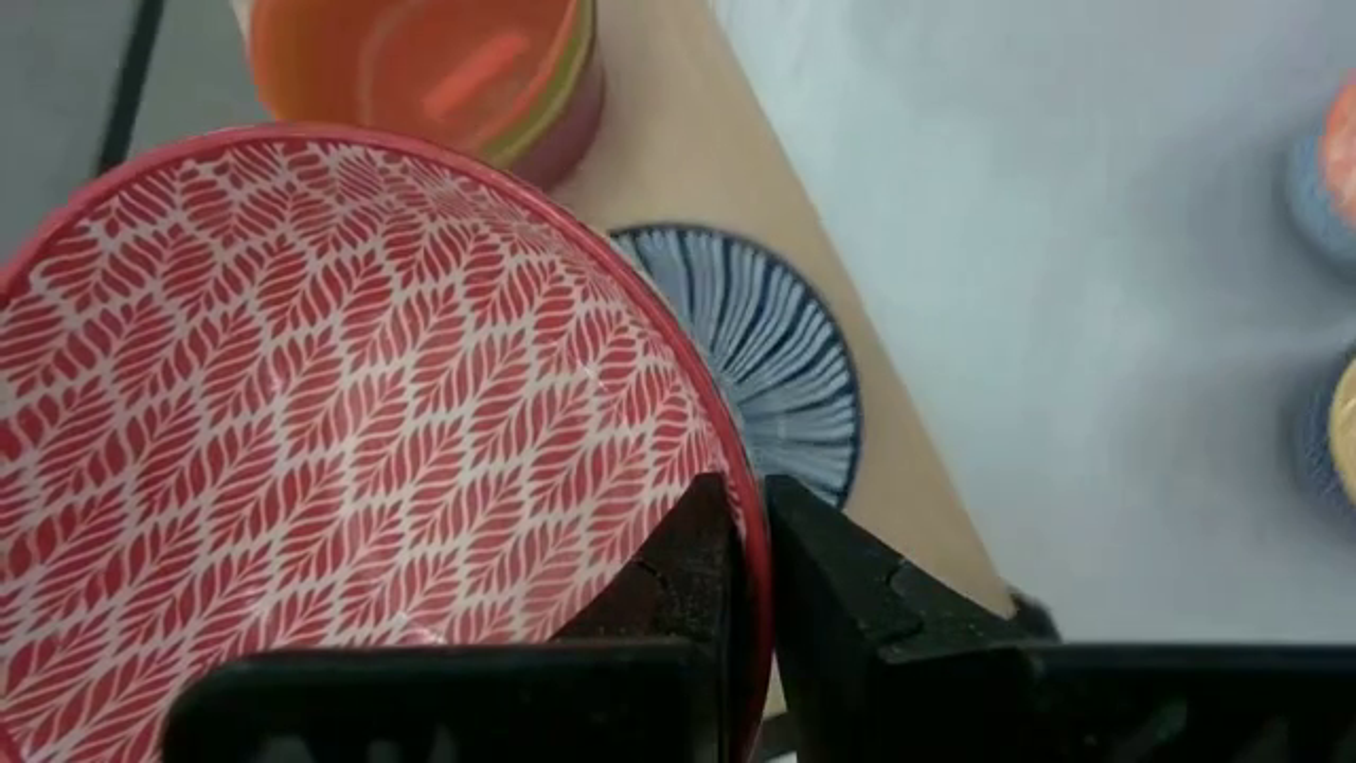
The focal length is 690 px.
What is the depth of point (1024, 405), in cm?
37.5
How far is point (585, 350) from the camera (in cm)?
12.2
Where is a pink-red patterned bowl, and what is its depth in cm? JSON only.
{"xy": [365, 416], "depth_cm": 13.2}
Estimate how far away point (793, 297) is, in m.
0.21
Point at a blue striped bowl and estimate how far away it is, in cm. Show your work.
Location: (755, 316)
Opposite edges: (690, 226), (851, 485)
Apparent span = sqrt((851 - 690)**2 + (485 - 226)**2) = 305 px
Actual span ~ 9.5 cm
Distance = focal length * actual span / apparent span = 690 * 9.5 / 305 = 21.5 cm
